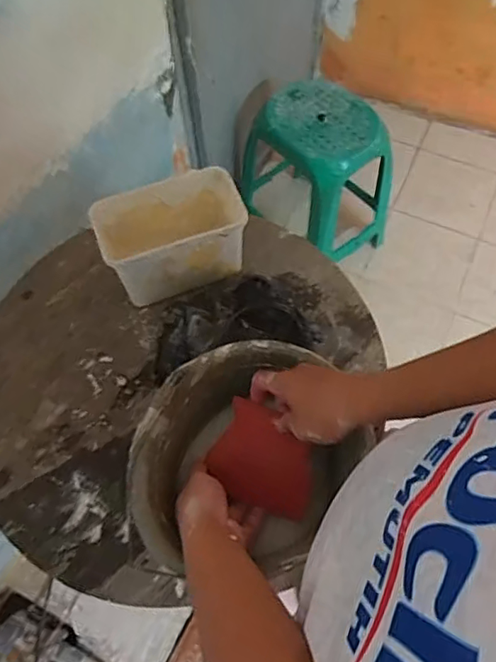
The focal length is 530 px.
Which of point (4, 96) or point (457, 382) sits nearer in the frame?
point (457, 382)

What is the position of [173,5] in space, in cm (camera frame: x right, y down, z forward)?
(-15.1, -65.6, 106.7)

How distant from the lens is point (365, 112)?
140.3cm

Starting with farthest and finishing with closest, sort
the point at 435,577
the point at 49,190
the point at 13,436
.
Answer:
the point at 49,190
the point at 13,436
the point at 435,577

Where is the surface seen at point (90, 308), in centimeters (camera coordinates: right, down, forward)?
(-24.1, -3.4, 80.9)

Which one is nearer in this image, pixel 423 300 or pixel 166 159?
pixel 166 159

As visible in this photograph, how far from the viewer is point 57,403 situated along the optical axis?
739mm

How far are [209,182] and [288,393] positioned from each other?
14.56 inches

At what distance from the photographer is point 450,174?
6.322 ft

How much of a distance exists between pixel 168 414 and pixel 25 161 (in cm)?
56.2

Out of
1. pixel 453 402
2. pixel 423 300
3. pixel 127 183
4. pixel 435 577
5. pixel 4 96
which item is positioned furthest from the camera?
pixel 423 300

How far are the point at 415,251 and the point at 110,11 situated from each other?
1.177 metres

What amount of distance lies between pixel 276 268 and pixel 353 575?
0.556 m

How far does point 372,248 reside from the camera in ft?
5.600

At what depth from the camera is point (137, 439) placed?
54.5 centimetres

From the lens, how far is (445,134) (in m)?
2.014

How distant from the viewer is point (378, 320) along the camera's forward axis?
1595 mm

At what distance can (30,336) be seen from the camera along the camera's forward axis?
2.586 ft

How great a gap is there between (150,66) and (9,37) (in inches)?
14.62

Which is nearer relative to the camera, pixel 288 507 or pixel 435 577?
pixel 435 577

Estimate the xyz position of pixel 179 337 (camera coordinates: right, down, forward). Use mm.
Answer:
(-93, 8, 720)

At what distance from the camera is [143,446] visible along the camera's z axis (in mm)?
543

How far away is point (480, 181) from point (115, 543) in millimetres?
1811
